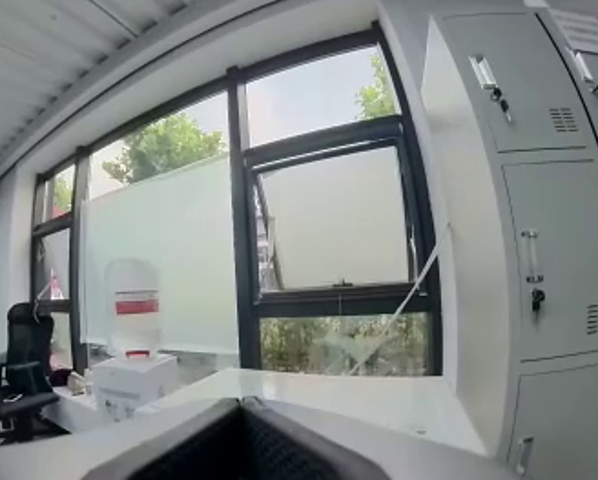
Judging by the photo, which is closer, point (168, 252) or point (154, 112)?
point (168, 252)

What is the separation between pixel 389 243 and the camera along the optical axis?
151.1cm

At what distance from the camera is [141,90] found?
1695 millimetres

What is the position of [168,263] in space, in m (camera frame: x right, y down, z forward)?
(-0.881, 0.154, 1.722)

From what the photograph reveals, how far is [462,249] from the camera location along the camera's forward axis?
0.857m

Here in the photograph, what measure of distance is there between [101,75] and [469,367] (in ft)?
8.873

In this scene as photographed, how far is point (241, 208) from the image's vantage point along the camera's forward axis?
1508 millimetres

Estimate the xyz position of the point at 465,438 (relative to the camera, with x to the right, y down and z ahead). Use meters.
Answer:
(0.185, 0.199, 0.235)

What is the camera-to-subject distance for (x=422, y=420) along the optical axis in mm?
293

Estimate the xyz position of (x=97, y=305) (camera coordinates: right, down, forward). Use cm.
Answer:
(-167.9, 54.0, 187.5)

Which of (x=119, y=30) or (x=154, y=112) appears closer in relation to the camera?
(x=119, y=30)

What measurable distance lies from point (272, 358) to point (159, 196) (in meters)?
1.385

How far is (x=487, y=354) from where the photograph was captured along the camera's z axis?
2.073 feet

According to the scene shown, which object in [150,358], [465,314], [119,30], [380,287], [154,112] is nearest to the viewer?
[465,314]

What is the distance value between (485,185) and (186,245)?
1611 mm

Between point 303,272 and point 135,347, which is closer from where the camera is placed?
point 135,347

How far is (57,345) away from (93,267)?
98.1 centimetres

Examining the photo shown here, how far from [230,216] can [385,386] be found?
55.13 inches

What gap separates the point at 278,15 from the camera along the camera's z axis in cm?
137.1

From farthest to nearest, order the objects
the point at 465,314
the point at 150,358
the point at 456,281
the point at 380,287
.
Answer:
the point at 380,287
the point at 150,358
the point at 456,281
the point at 465,314

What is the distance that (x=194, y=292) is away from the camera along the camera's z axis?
163.8 centimetres

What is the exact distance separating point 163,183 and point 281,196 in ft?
2.994

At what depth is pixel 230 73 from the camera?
5.642 feet
